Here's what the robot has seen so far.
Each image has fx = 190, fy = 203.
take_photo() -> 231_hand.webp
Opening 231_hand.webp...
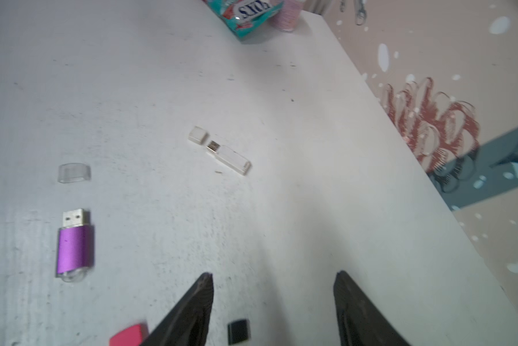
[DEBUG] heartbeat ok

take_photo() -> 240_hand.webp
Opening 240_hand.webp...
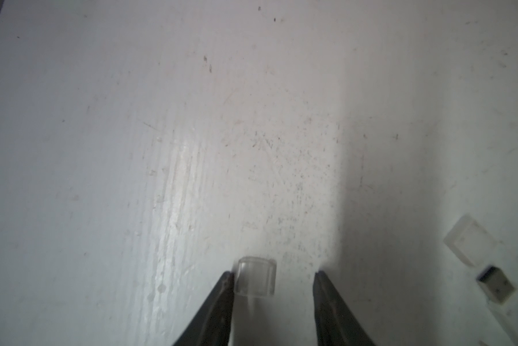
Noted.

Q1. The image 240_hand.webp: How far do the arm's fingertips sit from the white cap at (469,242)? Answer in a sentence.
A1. It measures 10.8cm.

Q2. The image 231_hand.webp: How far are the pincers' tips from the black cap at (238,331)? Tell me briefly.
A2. 11.2cm.

